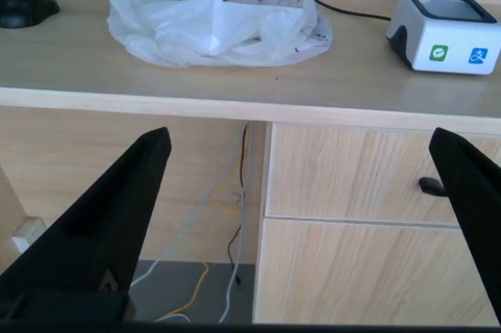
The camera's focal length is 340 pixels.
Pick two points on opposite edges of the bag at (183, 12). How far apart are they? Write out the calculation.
Physical span ≈ 23.6 cm
Endpoints: (109, 12), (317, 12)
Span in the image = 317 − 109 = 208 px
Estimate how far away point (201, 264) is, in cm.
115.3
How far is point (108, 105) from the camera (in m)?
0.294
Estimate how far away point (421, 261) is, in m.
0.441
